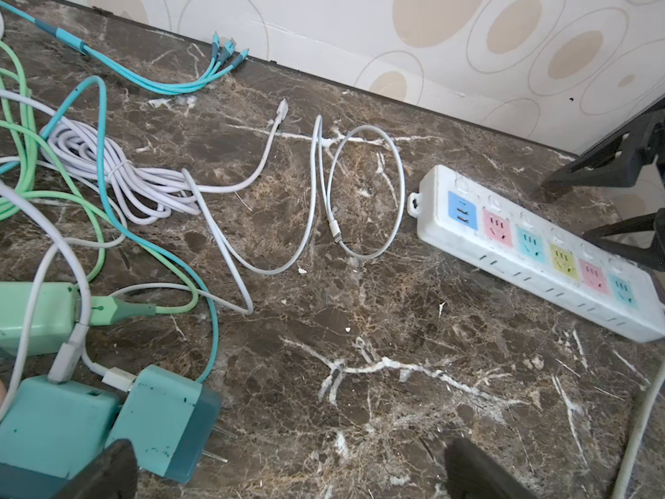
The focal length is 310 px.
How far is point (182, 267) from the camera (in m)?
0.225
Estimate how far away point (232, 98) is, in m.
0.312
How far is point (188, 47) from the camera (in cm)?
32.2
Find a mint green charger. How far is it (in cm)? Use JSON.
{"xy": [12, 315], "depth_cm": 14.7}
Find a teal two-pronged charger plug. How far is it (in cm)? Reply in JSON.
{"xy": [165, 426], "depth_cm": 15.6}
